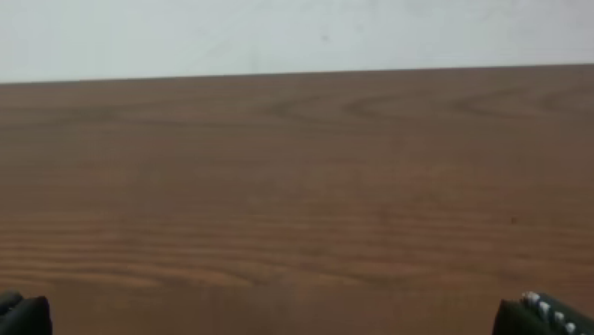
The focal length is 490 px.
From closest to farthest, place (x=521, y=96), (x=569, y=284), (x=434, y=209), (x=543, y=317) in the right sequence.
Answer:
(x=543, y=317), (x=569, y=284), (x=434, y=209), (x=521, y=96)

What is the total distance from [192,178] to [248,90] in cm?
17.9

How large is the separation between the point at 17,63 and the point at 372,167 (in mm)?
476

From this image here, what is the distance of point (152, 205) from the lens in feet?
1.287

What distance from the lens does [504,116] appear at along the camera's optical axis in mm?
500

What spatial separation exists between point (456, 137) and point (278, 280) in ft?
0.793

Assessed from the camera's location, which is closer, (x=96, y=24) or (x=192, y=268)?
(x=192, y=268)

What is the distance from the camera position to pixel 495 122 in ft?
1.604

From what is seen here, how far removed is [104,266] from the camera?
1.098 ft

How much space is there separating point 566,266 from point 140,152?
0.361 metres

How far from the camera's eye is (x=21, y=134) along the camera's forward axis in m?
0.496

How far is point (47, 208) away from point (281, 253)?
7.94 inches

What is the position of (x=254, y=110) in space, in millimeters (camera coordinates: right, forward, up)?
(-47, 526, 62)

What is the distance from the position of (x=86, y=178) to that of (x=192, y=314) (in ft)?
0.636

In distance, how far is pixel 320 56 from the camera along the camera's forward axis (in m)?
0.597

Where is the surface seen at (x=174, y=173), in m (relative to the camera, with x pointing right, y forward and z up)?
(-0.109, 0.429, -0.005)

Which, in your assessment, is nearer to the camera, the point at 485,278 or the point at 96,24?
the point at 485,278

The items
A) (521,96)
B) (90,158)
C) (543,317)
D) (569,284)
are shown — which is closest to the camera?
(543,317)

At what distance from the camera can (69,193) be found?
1.342 feet

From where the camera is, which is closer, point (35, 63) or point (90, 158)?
point (90, 158)

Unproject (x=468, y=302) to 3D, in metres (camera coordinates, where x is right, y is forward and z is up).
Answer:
(0.104, 0.305, -0.082)

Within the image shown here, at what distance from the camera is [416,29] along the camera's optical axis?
0.578m

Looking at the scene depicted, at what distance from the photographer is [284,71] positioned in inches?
23.94
